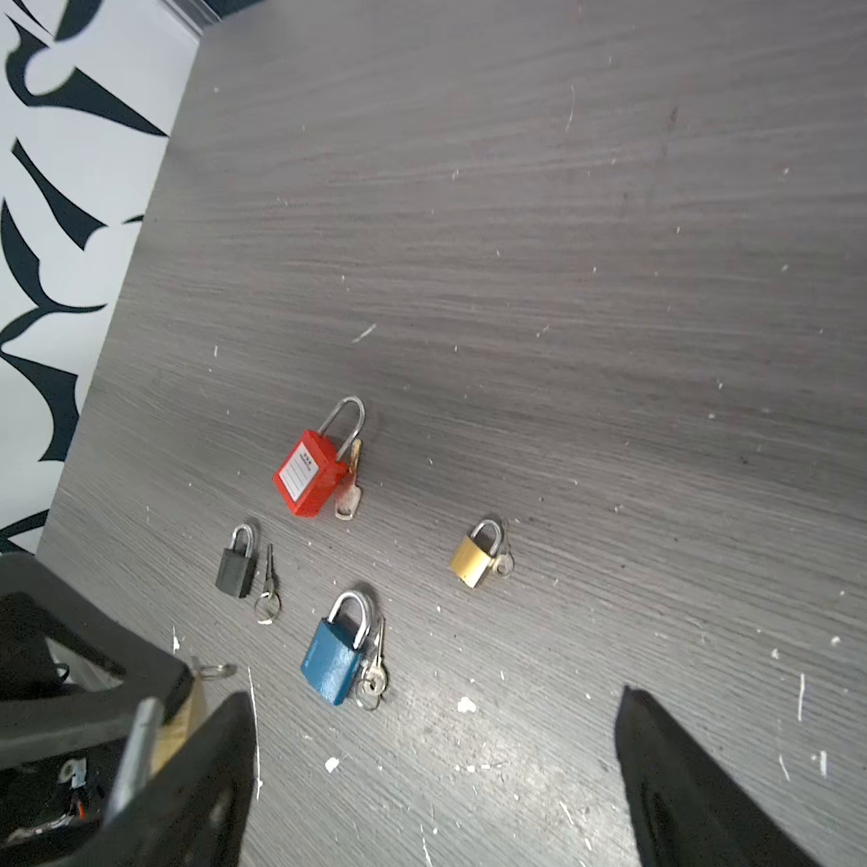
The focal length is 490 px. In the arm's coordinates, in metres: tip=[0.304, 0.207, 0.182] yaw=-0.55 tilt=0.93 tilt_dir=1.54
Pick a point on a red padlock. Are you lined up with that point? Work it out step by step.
Red padlock: at (313, 467)
Going straight down, the gripper lands at: (633, 645)
Gap right in the picture ≈ -0.193 m
Gap up in the picture ≈ 0.102 m
Picture right, in the arm's axes = (cos(yaw), sin(yaw)) = (cos(-0.55), sin(-0.55)) = (0.853, -0.523)
Picture up, in the arm's axes = (-sin(yaw), cos(yaw)) = (0.523, 0.853)
Move = gap right × picture right + gap up × picture up = -0.193 × (0.853, -0.523) + 0.102 × (0.523, 0.853) = (-0.111, 0.188) m
Target = tip + move = (0.304, 0.207) + (-0.111, 0.188) = (0.193, 0.395) m
Distance to move = √((-0.111)² + 0.188²) = 0.218 m
Lined up (within 0.02 m)? 0.218 ≥ 0.02, so no
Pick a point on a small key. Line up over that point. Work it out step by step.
Small key: at (347, 498)
Going straight down, the gripper lands at: (633, 645)
Gap right in the picture ≈ -0.180 m
Gap up in the picture ≈ 0.085 m
Picture right, in the arm's axes = (cos(yaw), sin(yaw)) = (cos(-0.55), sin(-0.55)) = (0.853, -0.523)
Picture up, in the arm's axes = (-sin(yaw), cos(yaw)) = (0.523, 0.853)
Move = gap right × picture right + gap up × picture up = -0.180 × (0.853, -0.523) + 0.085 × (0.523, 0.853) = (-0.109, 0.167) m
Target = tip + move = (0.304, 0.207) + (-0.109, 0.167) = (0.195, 0.374) m
Distance to move = √((-0.109)² + 0.167²) = 0.199 m
Lined up before the move (within 0.02 m)? 0.199 ≥ 0.02, so no
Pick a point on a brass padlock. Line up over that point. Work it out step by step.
Brass padlock: at (472, 558)
Going straight down, the gripper lands at: (633, 645)
Gap right in the picture ≈ -0.079 m
Gap up in the picture ≈ 0.041 m
Picture right, in the arm's axes = (cos(yaw), sin(yaw)) = (cos(-0.55), sin(-0.55)) = (0.853, -0.523)
Picture up, in the arm's axes = (-sin(yaw), cos(yaw)) = (0.523, 0.853)
Move = gap right × picture right + gap up × picture up = -0.079 × (0.853, -0.523) + 0.041 × (0.523, 0.853) = (-0.046, 0.076) m
Target = tip + move = (0.304, 0.207) + (-0.046, 0.076) = (0.258, 0.283) m
Distance to move = √((-0.046)² + 0.076²) = 0.089 m
Lined up before the move (within 0.02 m)? 0.089 ≥ 0.02, so no
